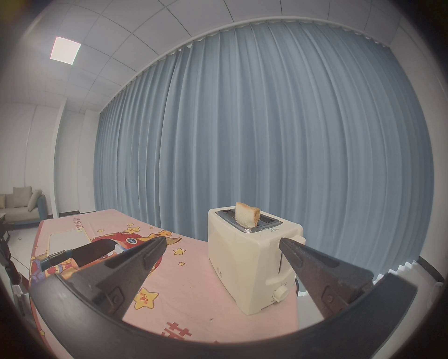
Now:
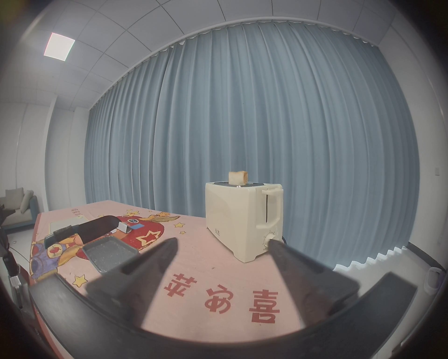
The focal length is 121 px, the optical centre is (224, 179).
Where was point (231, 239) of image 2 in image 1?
[235, 289]
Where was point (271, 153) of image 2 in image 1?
[284, 164]
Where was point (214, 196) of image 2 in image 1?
[218, 234]
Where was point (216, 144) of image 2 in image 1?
[224, 152]
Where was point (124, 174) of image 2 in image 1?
[131, 180]
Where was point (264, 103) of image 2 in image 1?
[277, 109]
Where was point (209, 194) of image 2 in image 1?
[212, 227]
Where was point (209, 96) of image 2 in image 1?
[218, 101]
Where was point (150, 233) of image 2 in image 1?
hidden
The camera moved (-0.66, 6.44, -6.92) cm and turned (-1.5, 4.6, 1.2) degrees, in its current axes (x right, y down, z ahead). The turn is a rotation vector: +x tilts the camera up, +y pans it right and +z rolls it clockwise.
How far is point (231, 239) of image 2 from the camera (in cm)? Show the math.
In image 1: (235, 289)
Lens distortion: too large to triangulate
Estimated depth ≈ 25.3 cm
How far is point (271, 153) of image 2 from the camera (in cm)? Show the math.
In image 1: (284, 164)
Lens distortion: too large to triangulate
Estimated depth ≈ 88.8 cm
